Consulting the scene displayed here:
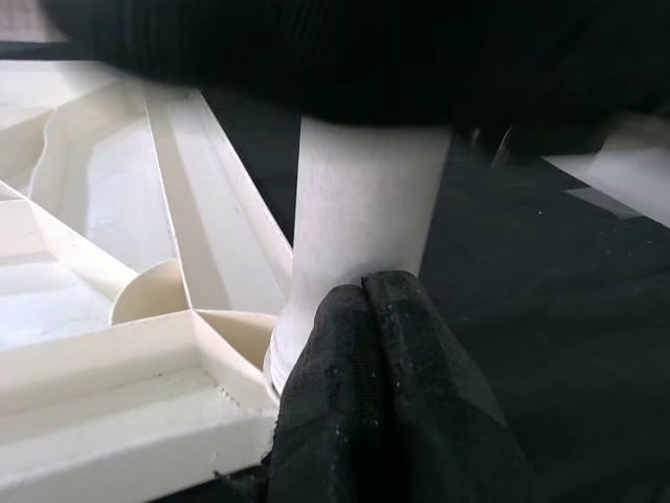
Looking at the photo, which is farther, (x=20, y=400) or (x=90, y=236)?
(x=90, y=236)

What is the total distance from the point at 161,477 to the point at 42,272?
14.8 cm

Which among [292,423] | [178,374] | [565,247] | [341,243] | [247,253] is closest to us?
[292,423]

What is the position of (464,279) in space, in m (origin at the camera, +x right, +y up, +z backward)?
(0.082, -0.019, -0.275)

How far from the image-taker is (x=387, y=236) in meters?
0.093

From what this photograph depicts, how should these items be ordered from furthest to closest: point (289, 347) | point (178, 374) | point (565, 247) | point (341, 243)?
point (565, 247) > point (178, 374) > point (289, 347) > point (341, 243)

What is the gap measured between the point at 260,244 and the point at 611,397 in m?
0.196

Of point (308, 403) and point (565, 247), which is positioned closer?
point (308, 403)

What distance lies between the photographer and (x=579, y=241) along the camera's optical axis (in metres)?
0.331

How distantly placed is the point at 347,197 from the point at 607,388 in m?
0.197

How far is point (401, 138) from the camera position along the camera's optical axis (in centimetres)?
8.1

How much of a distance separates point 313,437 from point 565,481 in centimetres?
16.4

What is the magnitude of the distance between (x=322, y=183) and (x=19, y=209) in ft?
0.729

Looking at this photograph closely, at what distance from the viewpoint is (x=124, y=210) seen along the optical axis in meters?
0.281

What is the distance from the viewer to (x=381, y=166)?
84 mm

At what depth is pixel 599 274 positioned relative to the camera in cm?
29.4

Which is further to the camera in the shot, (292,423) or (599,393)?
(599,393)

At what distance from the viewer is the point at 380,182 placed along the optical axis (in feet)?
0.281

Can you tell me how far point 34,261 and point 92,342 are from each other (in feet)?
0.363

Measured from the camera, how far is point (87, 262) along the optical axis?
0.735 ft

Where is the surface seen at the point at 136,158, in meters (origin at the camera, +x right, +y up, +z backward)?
(-0.158, 0.072, -0.341)

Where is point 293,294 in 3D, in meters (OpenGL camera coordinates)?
(-0.012, -0.013, -0.119)

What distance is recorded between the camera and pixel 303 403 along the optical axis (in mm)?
61
